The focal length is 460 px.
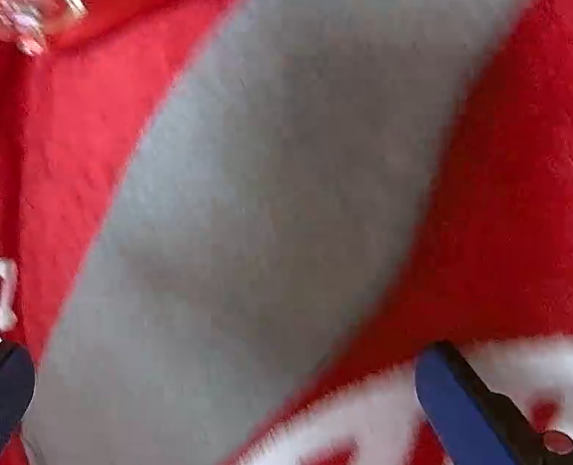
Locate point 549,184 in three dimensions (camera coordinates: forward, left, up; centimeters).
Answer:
(9.6, -6.4, 1.1)

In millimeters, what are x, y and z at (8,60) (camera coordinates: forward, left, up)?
(298, 221, 140)

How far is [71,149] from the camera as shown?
0.25 m

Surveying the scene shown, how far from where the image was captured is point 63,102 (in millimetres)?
256

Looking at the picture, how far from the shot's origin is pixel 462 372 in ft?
0.31

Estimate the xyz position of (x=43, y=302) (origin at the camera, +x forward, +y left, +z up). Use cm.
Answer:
(29.9, 17.8, -5.4)

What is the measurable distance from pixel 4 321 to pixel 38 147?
0.532 ft

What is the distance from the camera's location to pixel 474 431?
3.21 inches

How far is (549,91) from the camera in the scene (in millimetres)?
94

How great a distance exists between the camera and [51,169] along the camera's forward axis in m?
0.27

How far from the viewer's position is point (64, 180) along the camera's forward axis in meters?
0.27

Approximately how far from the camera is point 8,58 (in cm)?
29.8

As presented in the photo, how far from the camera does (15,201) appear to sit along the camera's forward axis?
1.040ft
